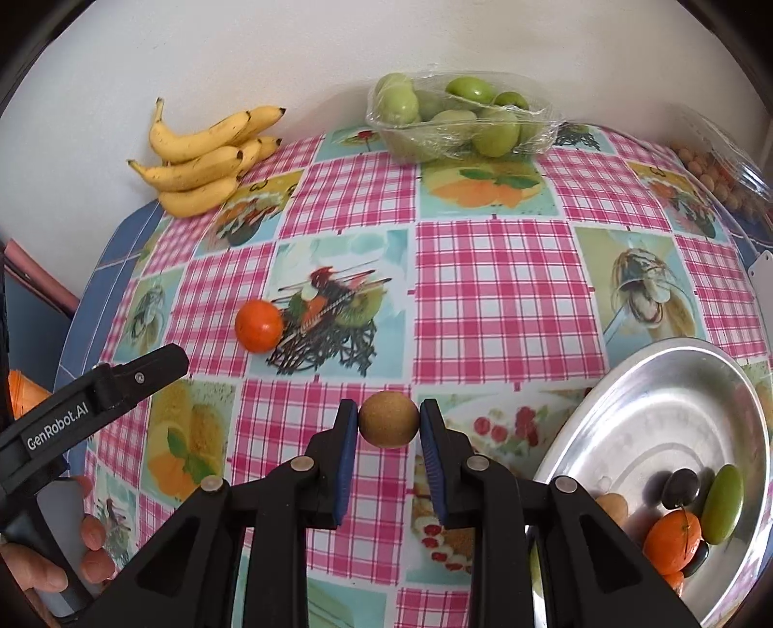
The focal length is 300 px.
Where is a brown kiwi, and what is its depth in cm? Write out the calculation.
Location: (388, 418)
Opposite edges: (388, 390), (388, 449)
Span in pixels = 449 - 390 = 59 px
Real span ≈ 2.5 cm
Distance from the camera = focal length · real span / span in pixels = 300 · 2.5 / 59 = 12.7 cm
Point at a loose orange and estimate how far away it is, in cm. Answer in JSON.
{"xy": [259, 325], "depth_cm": 18.3}
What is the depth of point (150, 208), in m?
0.414
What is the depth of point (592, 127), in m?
0.241
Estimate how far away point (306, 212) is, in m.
0.256
